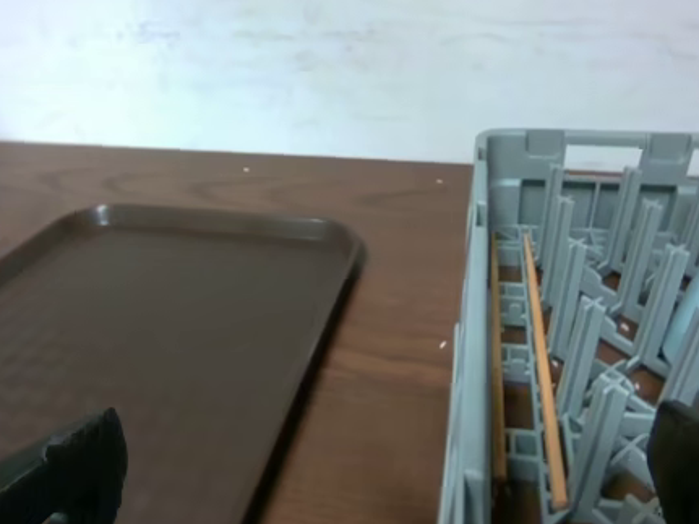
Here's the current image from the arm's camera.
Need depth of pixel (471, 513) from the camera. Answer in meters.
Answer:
0.164
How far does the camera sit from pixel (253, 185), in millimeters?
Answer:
592
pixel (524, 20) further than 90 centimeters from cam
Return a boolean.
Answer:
False
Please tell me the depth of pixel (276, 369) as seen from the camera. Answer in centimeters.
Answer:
35.1
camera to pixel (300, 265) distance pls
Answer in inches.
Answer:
17.8
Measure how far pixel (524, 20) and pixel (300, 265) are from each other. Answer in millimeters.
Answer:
330
